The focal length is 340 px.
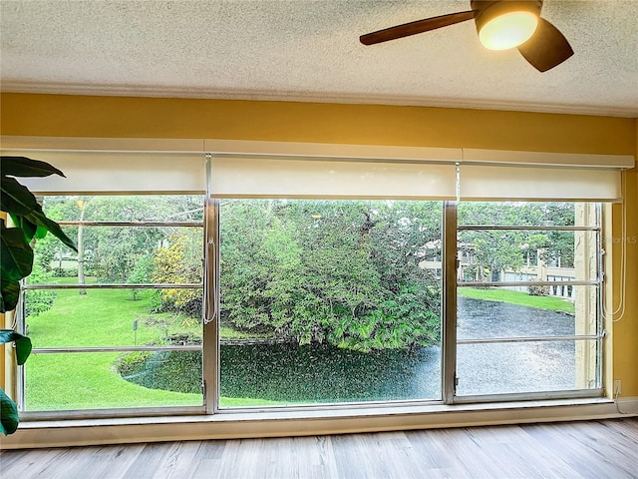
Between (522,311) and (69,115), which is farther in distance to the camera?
(522,311)

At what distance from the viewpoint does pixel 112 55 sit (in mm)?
1978

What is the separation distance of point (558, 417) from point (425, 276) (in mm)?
1547

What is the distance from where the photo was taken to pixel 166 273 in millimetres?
2564

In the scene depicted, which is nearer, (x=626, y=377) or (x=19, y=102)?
(x=19, y=102)

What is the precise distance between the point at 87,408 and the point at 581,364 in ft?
13.0

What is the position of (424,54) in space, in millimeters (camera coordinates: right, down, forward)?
(609, -1070, 1961)

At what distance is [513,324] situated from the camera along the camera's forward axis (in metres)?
2.84

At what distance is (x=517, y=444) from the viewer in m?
2.40

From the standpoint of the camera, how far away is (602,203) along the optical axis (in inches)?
110

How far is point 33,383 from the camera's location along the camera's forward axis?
2.48 metres

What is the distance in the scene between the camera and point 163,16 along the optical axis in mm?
1649

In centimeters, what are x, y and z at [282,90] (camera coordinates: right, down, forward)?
(-26, -106, 241)

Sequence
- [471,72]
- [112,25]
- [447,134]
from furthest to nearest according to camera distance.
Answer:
[447,134]
[471,72]
[112,25]

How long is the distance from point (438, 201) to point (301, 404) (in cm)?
191

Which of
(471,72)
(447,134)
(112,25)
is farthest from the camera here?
(447,134)

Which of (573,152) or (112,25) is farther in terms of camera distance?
(573,152)

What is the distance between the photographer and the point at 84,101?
7.86 feet

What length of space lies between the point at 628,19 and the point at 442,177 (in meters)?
1.25

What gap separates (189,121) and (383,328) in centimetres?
215

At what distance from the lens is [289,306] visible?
266 cm

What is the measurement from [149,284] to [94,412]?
39.6 inches

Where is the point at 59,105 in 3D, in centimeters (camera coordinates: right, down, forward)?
(-182, -94, 238)
